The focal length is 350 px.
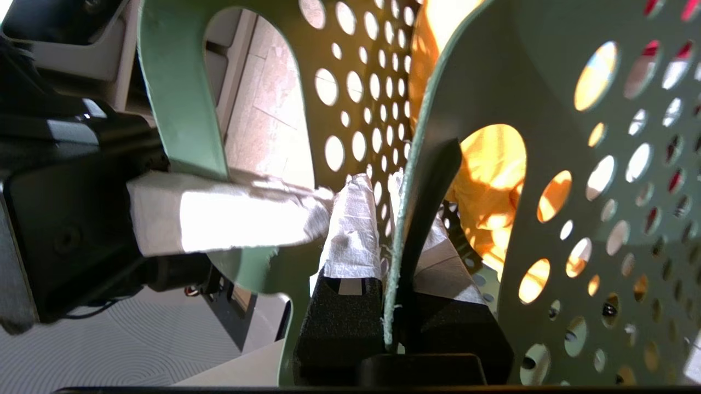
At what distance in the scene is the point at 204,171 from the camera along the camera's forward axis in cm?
13.6

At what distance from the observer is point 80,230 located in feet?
0.377

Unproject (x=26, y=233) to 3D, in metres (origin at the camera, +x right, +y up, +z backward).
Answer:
(-0.091, -0.010, -0.098)

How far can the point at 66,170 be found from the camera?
10.7 centimetres

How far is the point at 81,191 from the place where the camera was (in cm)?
11.3

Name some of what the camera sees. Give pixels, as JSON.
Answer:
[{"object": "yellow-orange garment", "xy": [488, 164]}]

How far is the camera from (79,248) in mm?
116

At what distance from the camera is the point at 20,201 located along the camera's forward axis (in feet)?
0.307

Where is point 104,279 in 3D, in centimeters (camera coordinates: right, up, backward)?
(-8.9, -3.0, -12.6)

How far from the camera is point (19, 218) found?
3.73 inches

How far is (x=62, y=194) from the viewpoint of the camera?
4.17 inches
